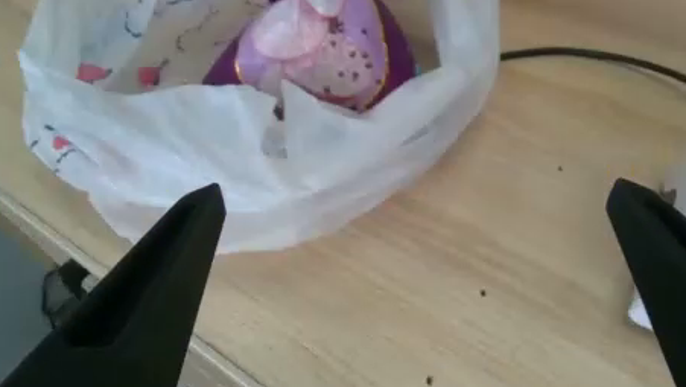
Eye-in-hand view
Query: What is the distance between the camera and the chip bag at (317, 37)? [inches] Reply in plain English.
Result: Roughly 11.3 inches from the viewpoint.
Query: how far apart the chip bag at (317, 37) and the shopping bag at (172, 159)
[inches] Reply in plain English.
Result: I'd say 4.1 inches.
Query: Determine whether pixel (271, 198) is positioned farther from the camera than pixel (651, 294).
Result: yes
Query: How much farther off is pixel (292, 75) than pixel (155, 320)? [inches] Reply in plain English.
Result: Just about 8.4 inches.
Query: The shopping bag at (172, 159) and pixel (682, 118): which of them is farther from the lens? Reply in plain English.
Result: My answer is pixel (682, 118).
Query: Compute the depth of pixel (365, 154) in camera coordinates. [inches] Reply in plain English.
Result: It's about 9.5 inches away.
